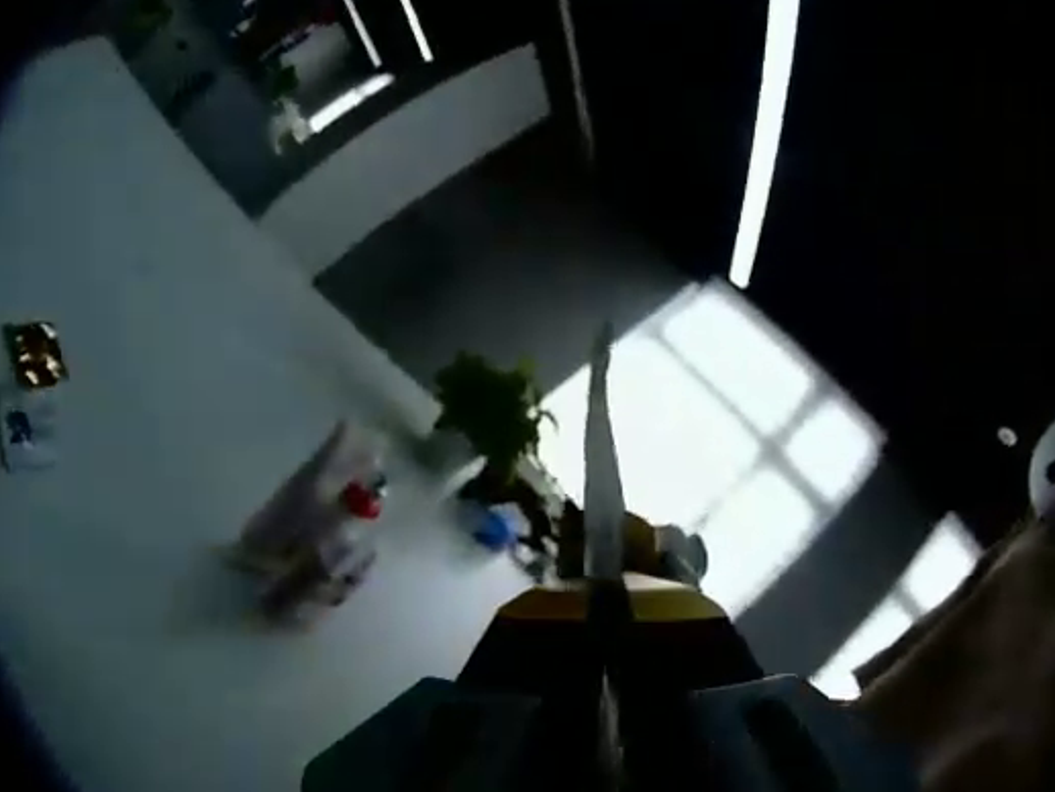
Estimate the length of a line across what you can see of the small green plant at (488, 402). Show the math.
Actual size ≈ 32.4 cm
Edges: (454, 361), (530, 452)
Size in pixels = √((530 - 454)² + (452 - 361)²) = 119 px
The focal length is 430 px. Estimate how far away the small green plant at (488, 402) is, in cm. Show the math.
Distance = focal length × actual size / size in pixels = 430 × 32.4 / 119 = 117.1 cm
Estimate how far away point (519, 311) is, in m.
2.87
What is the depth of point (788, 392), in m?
2.47
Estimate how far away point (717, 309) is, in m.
2.74
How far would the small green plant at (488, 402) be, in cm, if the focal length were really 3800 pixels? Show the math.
Distance = focal length × actual size / size in pixels = 3800 × 32.4 / 119 = 1034.6 cm
